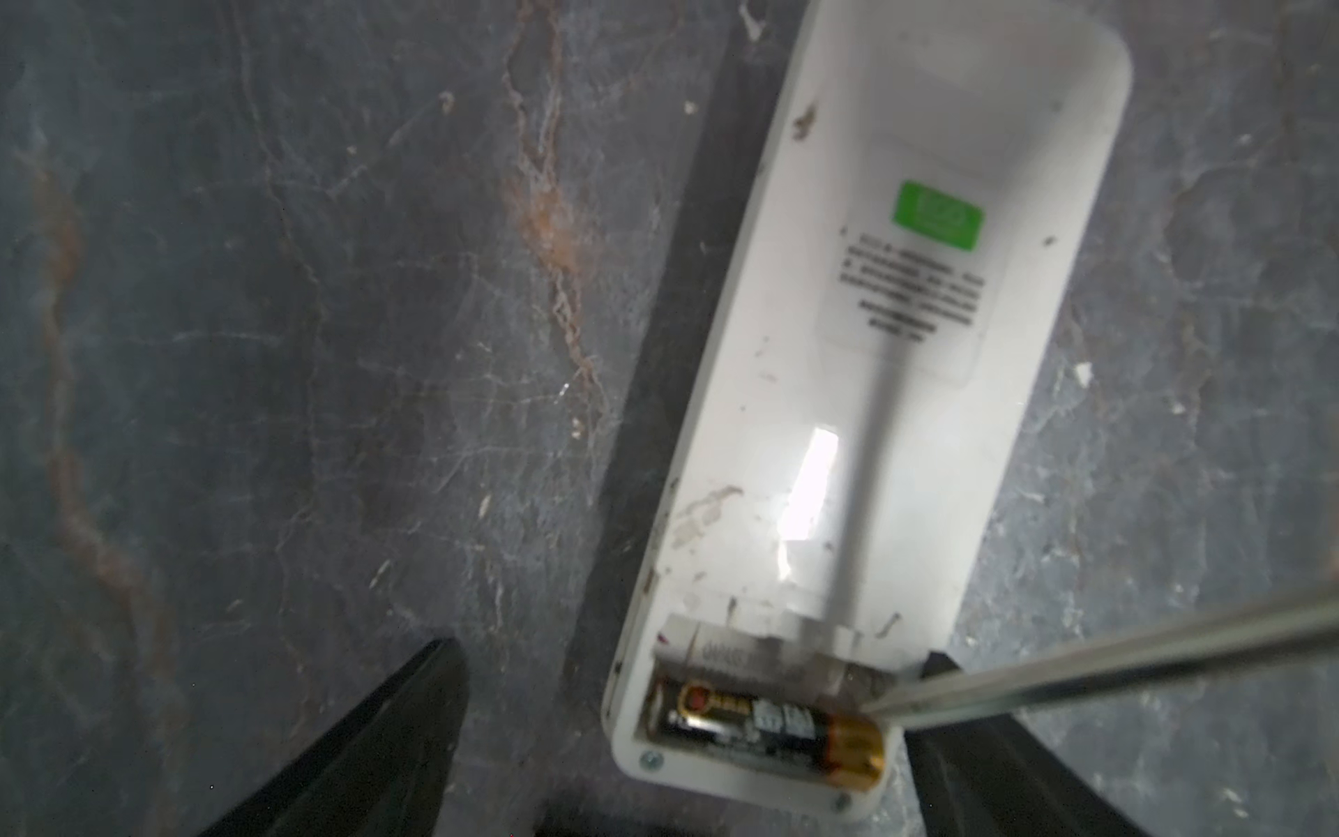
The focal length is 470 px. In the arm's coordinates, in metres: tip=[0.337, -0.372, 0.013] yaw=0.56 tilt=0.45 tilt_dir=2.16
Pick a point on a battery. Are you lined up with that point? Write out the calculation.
Battery: pixel (788, 739)
Where the gripper would land: (674, 675)
Gap right in the image ≈ 0.020 m
Gap up in the image ≈ -0.004 m
Image right, in the arm's axes = (cos(yaw), sin(yaw)) = (cos(0.56), sin(0.56)) = (0.847, 0.531)
Image up, in the arm's axes = (-sin(yaw), cos(yaw)) = (-0.531, 0.847)
Move = gap right × image right + gap up × image up = 0.020 × (0.847, 0.531) + (-0.004) × (-0.531, 0.847) = (0.019, 0.007) m
Goal = tip + move = (0.337, -0.372) + (0.019, 0.007) = (0.356, -0.365) m
Distance to move = √(0.019² + 0.007²) = 0.02025 m
Lined up (within 0.02 m)? 0.02025 ≥ 0.02, so no
